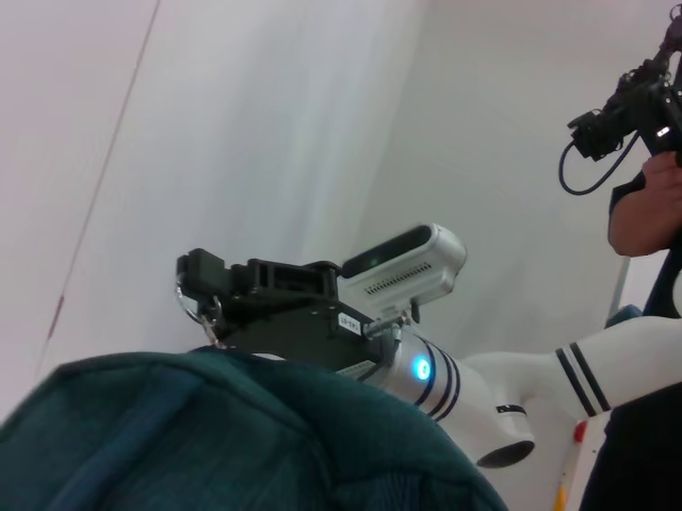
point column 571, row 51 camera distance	55 in.
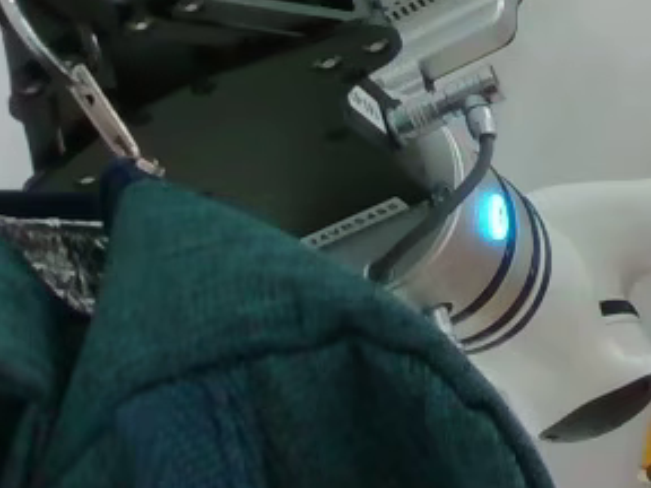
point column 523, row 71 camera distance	53 in.
